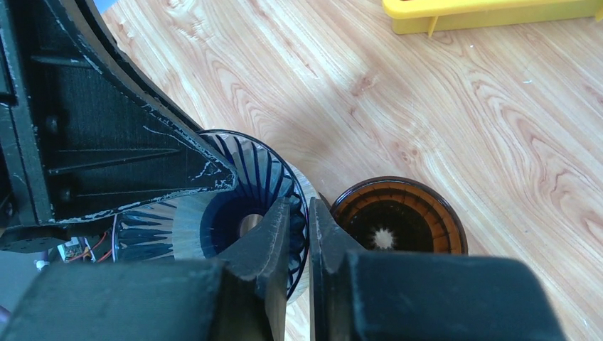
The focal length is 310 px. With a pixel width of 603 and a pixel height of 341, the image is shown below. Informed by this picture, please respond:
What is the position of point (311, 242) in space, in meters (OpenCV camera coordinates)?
(0.004, 0.022, 0.093)

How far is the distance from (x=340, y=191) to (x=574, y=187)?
213 mm

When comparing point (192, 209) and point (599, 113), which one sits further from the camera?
point (599, 113)

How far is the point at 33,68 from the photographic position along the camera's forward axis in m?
0.097

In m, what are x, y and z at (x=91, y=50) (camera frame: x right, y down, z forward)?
(-0.067, -0.038, 0.098)

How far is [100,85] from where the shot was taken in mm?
112

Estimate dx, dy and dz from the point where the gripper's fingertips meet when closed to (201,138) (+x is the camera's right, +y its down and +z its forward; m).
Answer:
(-0.040, -0.032, -0.006)

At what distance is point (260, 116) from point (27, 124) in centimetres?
26.2

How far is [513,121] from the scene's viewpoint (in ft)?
0.973

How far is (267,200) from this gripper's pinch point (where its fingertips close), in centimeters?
2.7

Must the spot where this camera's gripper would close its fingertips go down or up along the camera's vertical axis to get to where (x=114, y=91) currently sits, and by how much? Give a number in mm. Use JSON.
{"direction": "up", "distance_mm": 47}

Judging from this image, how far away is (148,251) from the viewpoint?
0.166 meters

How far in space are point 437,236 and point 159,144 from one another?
21.2cm

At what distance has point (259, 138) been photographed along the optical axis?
0.348 metres

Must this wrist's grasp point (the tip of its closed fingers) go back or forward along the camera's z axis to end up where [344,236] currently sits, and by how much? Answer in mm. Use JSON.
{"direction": "back", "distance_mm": 54}

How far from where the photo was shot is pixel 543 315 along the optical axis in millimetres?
30

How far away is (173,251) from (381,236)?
20.0 centimetres

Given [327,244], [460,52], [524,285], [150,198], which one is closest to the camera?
[524,285]

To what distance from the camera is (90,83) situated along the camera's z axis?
110 millimetres

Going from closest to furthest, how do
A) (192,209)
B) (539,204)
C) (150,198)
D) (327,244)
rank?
(327,244), (150,198), (192,209), (539,204)

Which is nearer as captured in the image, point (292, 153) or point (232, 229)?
point (232, 229)

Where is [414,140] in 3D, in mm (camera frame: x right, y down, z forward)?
(120, -29, 313)

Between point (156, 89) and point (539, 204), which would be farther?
point (539, 204)

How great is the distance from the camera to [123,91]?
4.38 inches

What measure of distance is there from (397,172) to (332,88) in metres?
0.116

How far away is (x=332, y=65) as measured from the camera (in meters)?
0.344
